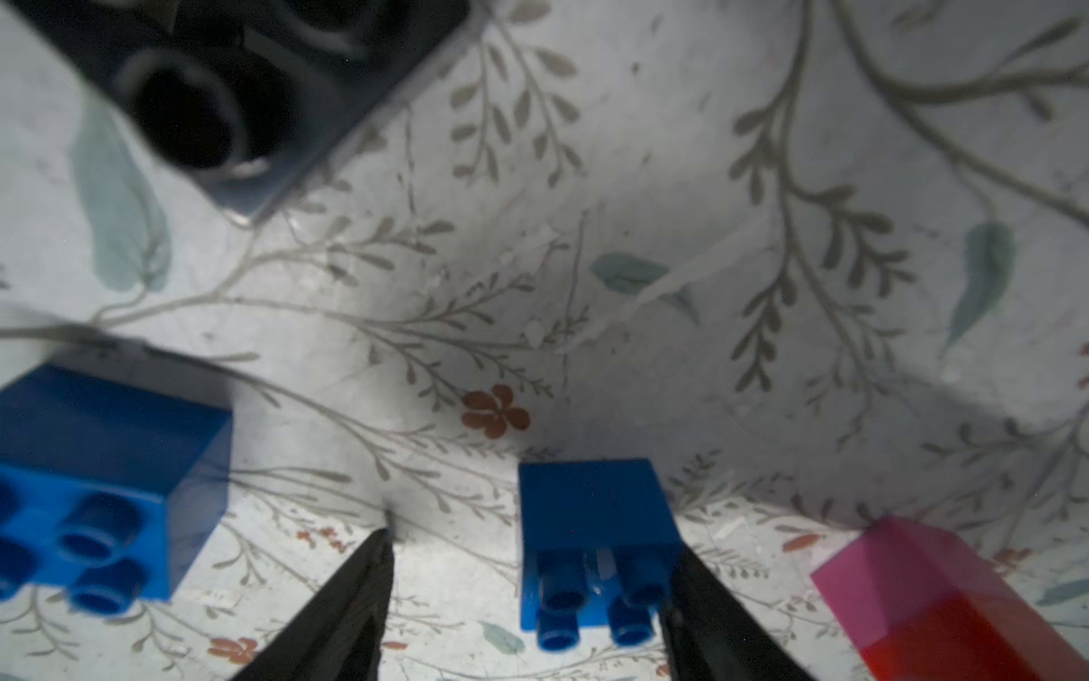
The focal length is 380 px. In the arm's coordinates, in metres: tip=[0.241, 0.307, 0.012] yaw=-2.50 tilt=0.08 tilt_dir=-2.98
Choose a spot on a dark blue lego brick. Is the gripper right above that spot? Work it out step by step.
Dark blue lego brick: at (595, 512)
Spot straight below the gripper: (531, 550)
Gap right in the picture ≈ 0.013 m
Gap up in the picture ≈ 0.023 m
Picture right, in the arm's axes = (cos(yaw), sin(yaw)) = (cos(-2.50), sin(-2.50)) = (-0.801, -0.598)
Picture up, in the arm's axes = (-sin(yaw), cos(yaw)) = (0.598, -0.801)
Move = gap right · picture right + gap up · picture up = 0.013 · (-0.801, -0.598) + 0.023 · (0.598, -0.801) = (0.003, -0.026) m
Goal = tip + move = (0.241, 0.307) + (0.003, -0.026) = (0.244, 0.281) m
Length of the move = √(0.003² + (-0.026)²) = 0.026 m
Lined up (within 0.02 m)? 0.026 ≥ 0.02, so no
